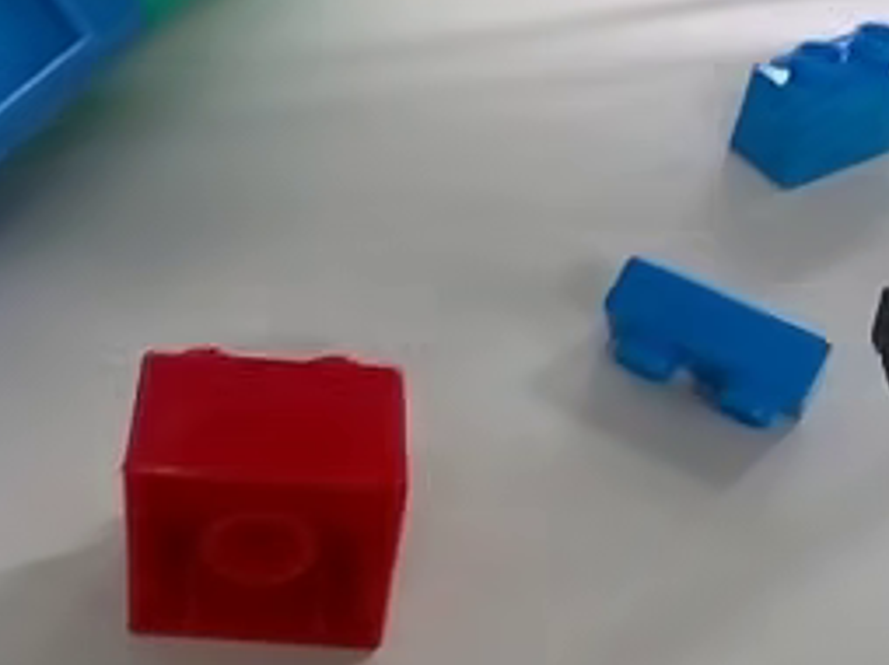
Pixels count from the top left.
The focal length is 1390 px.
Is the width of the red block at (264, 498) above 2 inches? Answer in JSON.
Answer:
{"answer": false}
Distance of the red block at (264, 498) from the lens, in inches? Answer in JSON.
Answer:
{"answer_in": 6.0}
